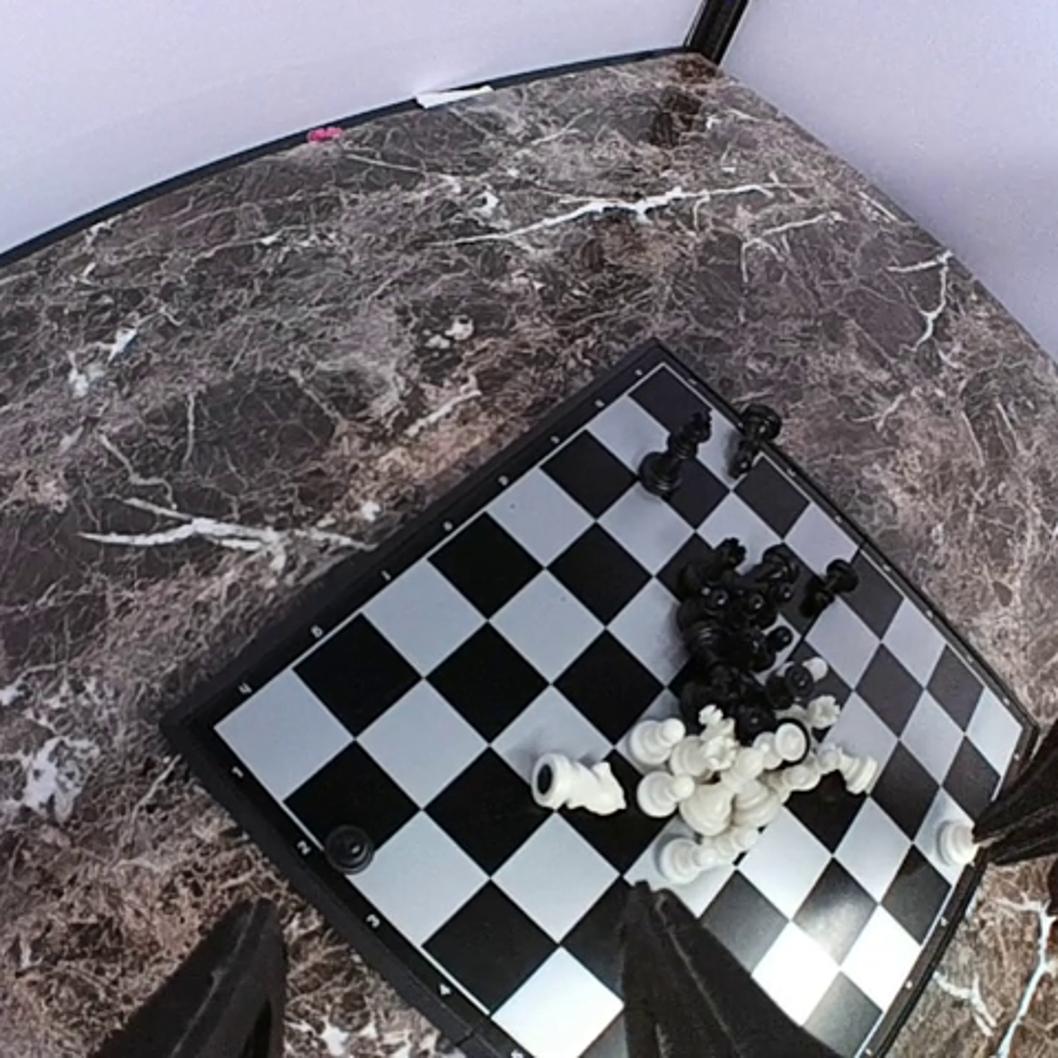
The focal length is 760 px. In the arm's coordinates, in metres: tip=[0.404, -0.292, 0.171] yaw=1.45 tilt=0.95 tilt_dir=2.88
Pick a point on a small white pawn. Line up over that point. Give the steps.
Small white pawn: pixel (567, 783)
Going straight down, the gripper lands at: (369, 928)
Gap right in the image ~ 0.061 m
Gap up in the image ~ 0.045 m
Image right, in the arm's axes = (cos(yaw), sin(yaw)) = (cos(1.45), sin(1.45)) = (0.121, 0.993)
Image up, in the arm's axes = (-sin(yaw), cos(yaw)) = (-0.993, 0.121)
Move = gap right * image right + gap up * image up = 0.061 * (0.121, 0.993) + 0.045 * (-0.993, 0.121) = (-0.037, 0.066) m
Target = tip + move = (0.404, -0.292) + (-0.037, 0.066) = (0.367, -0.226) m
Distance to move = sqrt((-0.037)**2 + 0.066**2) = 0.076 m
Lined up already (within 0.02 m)? 0.076 >= 0.02, so no
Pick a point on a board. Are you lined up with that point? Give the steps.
Board: pixel (503, 633)
Going straight down, the gripper lands at: (369, 928)
Gap right in the image ~ 0.046 m
Gap up in the image ~ 0.101 m
Image right, in the arm's axes = (cos(yaw), sin(yaw)) = (cos(1.45), sin(1.45)) = (0.121, 0.993)
Image up, in the arm's axes = (-sin(yaw), cos(yaw)) = (-0.993, 0.121)
Move = gap right * image right + gap up * image up = 0.046 * (0.121, 0.993) + 0.101 * (-0.993, 0.121) = (-0.095, 0.058) m
Target = tip + move = (0.404, -0.292) + (-0.095, 0.058) = (0.309, -0.234) m
Distance to move = sqrt((-0.095)**2 + 0.058**2) = 0.111 m
Lined up (within 0.02 m)? 0.111 >= 0.02, so no
